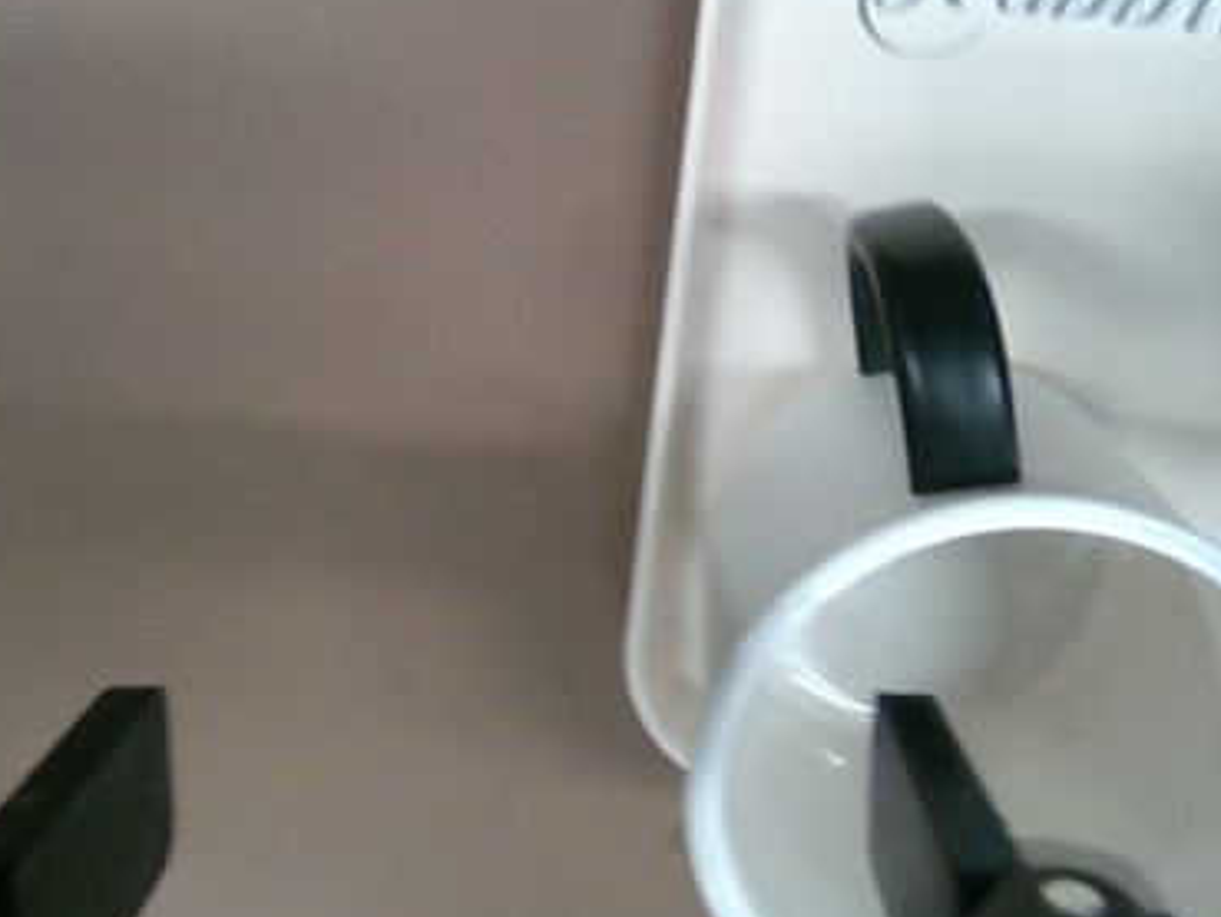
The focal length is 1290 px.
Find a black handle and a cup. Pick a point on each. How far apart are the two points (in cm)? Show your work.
Black handle: pixel (924, 302), depth ≈ 18.4 cm
Cup: pixel (931, 528), depth ≈ 17.3 cm
Difference in the image plane ≈ 3.0 cm
Depth difference = 18.4 - 17.3 = 1.1 cm
Straight-line distance = sqrt(difference in the image plane^2 + depth difference^2) = sqrt(3.0^2 + 1.1^2) = 3.2 cm
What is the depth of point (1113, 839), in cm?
22.5
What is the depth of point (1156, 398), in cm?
25.4
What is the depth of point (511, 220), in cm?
25.6
